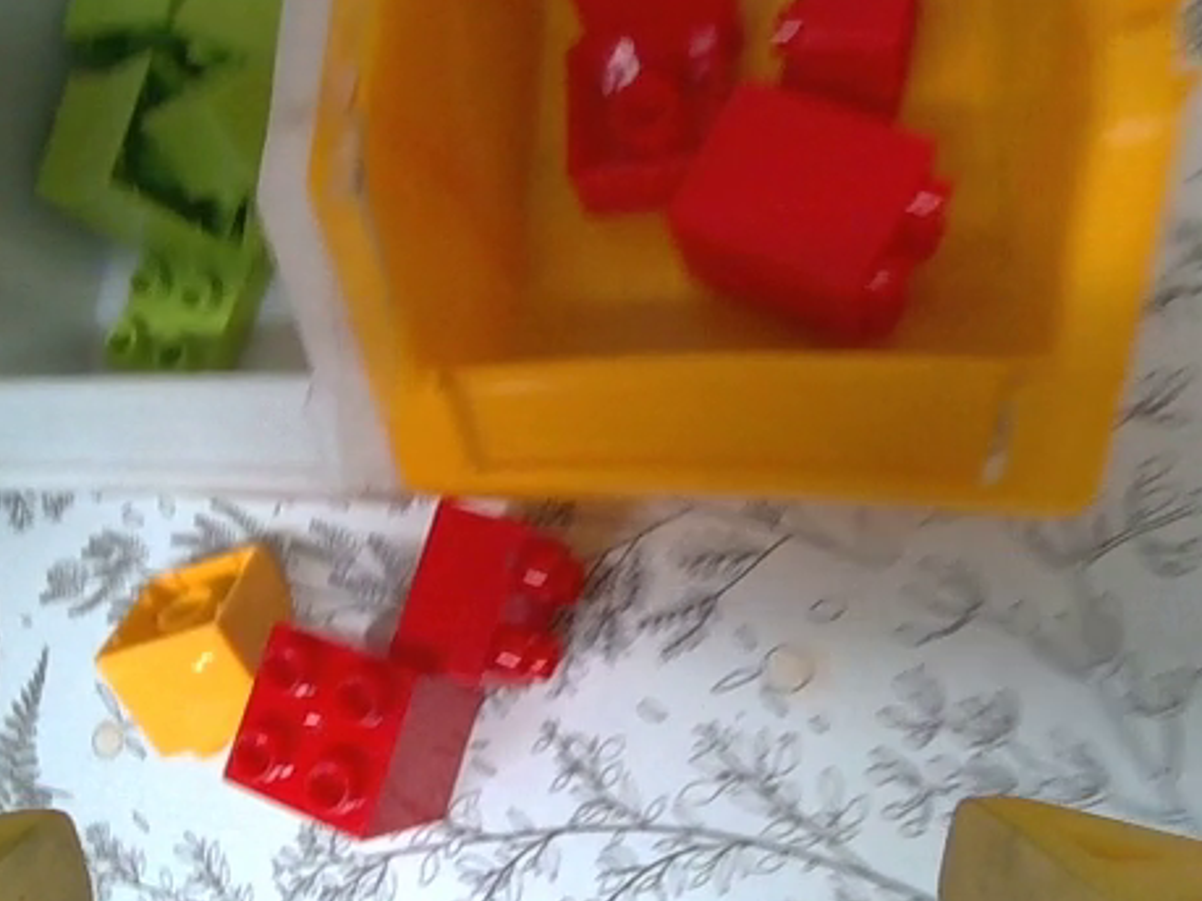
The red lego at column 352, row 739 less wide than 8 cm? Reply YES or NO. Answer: YES
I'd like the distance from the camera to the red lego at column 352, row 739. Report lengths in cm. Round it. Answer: 18 cm
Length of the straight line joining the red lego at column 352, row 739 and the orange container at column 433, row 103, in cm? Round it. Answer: 12 cm
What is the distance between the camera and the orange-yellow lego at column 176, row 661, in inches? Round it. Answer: 8 in
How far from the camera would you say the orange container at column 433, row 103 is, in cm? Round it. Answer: 19 cm
